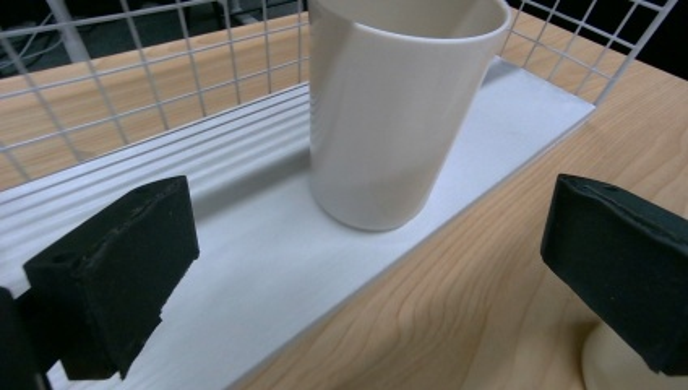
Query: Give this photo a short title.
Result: Cup Between Gripper Fingers
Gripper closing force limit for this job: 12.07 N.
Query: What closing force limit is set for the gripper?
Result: 12.07 N
Query: Relative to the camera, is the point seen at (390, 106) farther off than point (208, 194)?
Result: nope
Query: Camera distance of point (485, 101)?
Result: 276 mm
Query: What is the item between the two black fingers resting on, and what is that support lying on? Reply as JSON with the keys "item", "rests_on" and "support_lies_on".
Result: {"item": "white cup", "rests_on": "white board", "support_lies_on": "wooden table"}
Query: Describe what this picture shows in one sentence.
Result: Two black gripper fingers are on either side of a plain off-white cup standing on a white board, with a wire mesh behind it and a wood-grain surface around it.
Query: Work out how far point (288, 299) is from the camera's viewpoint.
Result: 154 mm
